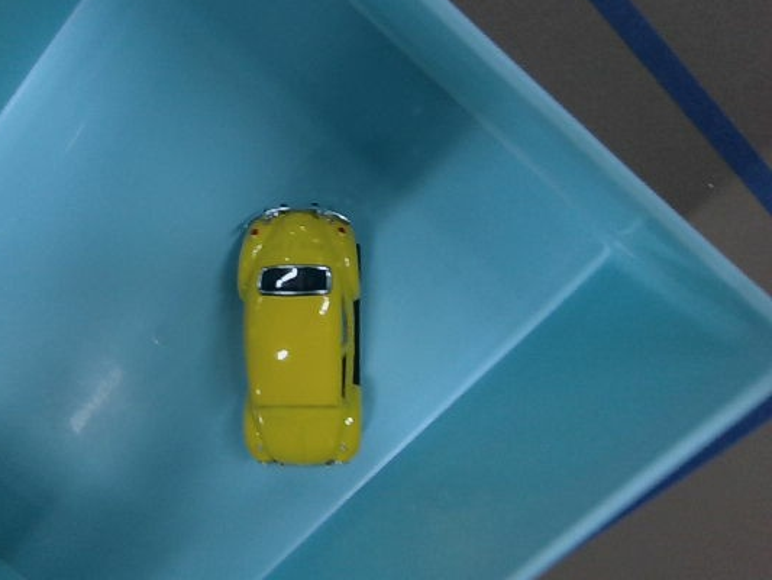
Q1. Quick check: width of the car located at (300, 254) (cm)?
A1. 4.3 centimetres

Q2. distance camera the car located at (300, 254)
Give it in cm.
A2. 24.1 centimetres

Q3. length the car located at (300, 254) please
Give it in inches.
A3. 3.8 inches

